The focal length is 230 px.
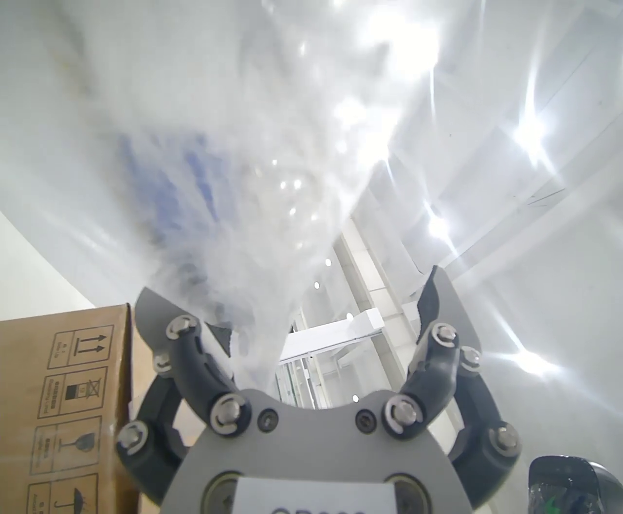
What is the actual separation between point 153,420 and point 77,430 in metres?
0.168

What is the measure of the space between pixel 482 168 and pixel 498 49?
1.802 meters

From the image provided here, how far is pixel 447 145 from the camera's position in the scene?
4695mm

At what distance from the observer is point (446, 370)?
0.070m

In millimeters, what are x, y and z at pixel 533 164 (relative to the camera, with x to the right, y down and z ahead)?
(3174, -1372, 3203)

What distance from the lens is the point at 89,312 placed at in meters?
0.205

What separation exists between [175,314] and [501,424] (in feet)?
0.354

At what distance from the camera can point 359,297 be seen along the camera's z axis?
6.196 m

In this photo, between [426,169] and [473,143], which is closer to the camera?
[473,143]

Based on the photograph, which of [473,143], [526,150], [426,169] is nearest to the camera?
[526,150]

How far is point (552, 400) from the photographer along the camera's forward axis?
2.973 metres

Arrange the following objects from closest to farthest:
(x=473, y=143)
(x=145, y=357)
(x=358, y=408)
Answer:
(x=358, y=408) → (x=145, y=357) → (x=473, y=143)

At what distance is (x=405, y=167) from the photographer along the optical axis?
570.1 centimetres

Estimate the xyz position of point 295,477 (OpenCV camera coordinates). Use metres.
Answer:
(-0.005, 0.048, 0.049)

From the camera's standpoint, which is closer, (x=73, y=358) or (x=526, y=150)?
(x=73, y=358)

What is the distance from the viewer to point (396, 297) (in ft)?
19.550

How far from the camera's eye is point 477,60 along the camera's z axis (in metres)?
3.513

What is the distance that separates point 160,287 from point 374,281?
613.8 cm

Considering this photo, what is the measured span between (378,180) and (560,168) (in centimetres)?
377.9

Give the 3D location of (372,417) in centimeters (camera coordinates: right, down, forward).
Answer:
(1.4, 4.2, 5.9)

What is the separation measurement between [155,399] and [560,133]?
4514 mm

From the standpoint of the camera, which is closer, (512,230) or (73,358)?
(73,358)

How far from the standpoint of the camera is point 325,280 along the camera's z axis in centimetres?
686.4
